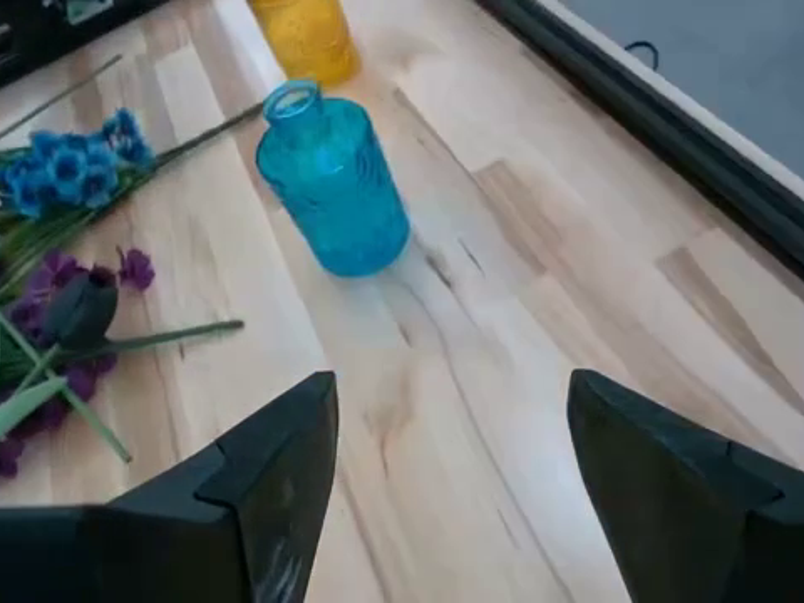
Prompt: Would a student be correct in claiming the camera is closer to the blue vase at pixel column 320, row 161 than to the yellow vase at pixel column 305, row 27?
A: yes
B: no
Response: A

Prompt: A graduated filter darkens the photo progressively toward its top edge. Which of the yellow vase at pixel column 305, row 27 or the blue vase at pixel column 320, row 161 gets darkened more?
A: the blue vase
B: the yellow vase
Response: B

